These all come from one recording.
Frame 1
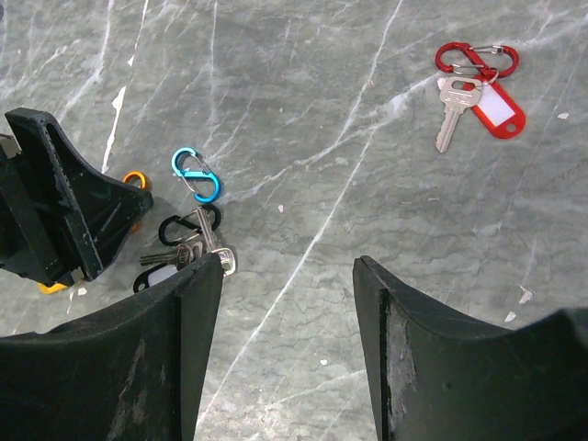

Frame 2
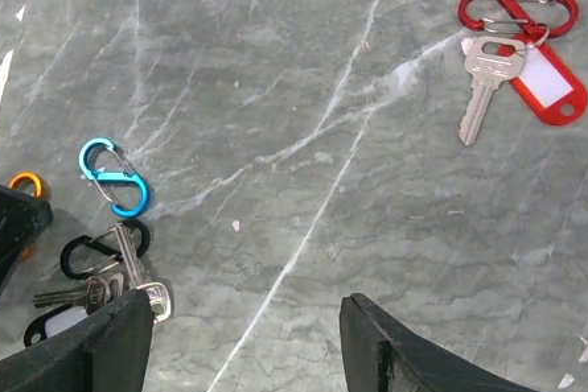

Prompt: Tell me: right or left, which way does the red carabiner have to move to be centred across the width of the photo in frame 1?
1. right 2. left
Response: 2. left

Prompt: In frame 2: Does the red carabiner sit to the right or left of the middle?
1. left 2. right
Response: 2. right

